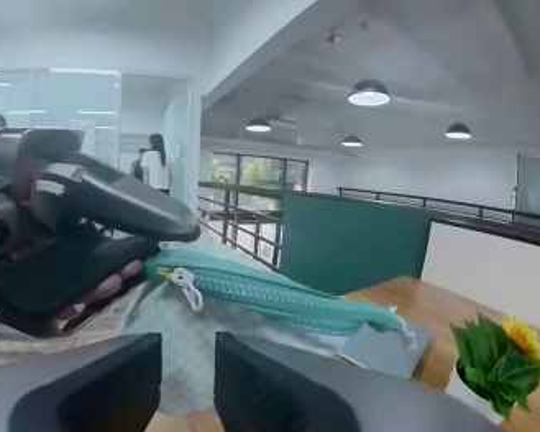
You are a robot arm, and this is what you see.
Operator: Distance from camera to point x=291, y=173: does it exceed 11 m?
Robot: Nope
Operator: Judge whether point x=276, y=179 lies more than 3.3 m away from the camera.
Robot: Yep
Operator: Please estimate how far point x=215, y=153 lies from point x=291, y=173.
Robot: I get 1.62 m.
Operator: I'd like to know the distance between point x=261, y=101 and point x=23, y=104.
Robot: ~3.93 m
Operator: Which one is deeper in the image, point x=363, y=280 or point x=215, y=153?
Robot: Point x=215, y=153 is deeper.
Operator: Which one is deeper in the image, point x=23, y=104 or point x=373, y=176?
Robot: Point x=373, y=176 is more distant.
